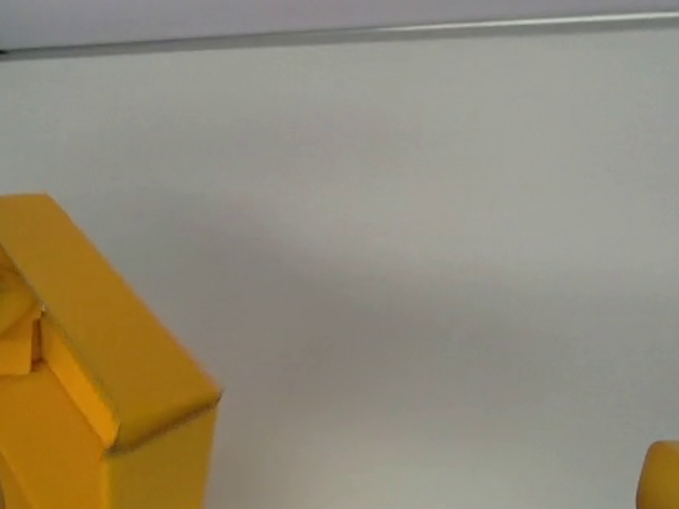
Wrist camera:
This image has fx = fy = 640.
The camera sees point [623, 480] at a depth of 31.6 centimeters.
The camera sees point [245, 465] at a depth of 36.8 centimeters.
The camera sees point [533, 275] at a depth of 39.9 centimeters.
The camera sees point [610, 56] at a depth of 50.1 centimeters.
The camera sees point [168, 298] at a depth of 46.0 centimeters.
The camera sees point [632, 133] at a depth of 44.8 centimeters.
